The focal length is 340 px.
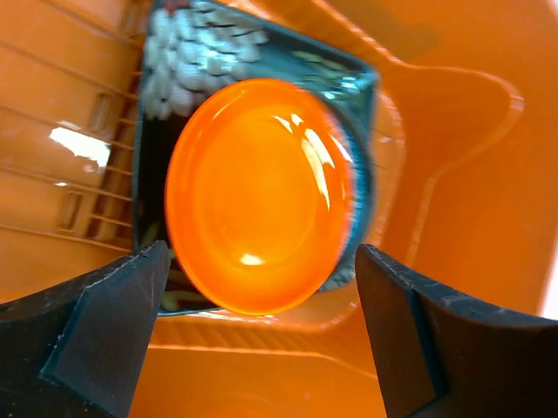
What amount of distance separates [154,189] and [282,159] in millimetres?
82

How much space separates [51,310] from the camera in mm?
75

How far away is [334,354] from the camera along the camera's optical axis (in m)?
0.285

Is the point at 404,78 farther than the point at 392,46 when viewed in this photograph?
Yes

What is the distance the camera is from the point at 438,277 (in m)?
0.295

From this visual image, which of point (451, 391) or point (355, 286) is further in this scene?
point (355, 286)

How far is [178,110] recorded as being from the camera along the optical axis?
20.4cm

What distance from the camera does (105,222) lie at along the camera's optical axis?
22.0cm

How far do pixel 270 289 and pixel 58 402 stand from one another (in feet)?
0.481

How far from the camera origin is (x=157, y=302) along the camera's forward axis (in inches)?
5.45

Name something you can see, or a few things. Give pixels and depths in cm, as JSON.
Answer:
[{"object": "black floral square plate", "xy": [187, 52], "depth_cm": 19.9}, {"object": "red-orange plate", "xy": [257, 196], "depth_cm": 21.7}]

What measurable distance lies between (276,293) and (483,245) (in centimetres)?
17.8

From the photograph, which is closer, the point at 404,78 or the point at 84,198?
the point at 84,198

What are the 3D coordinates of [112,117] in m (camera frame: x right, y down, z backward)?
(-0.101, -0.060, -0.215)

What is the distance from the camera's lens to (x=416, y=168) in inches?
13.16

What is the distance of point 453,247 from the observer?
291mm

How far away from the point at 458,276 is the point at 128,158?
27.0 cm

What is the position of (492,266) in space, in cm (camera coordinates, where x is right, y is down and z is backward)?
(17.1, 4.2, -26.4)
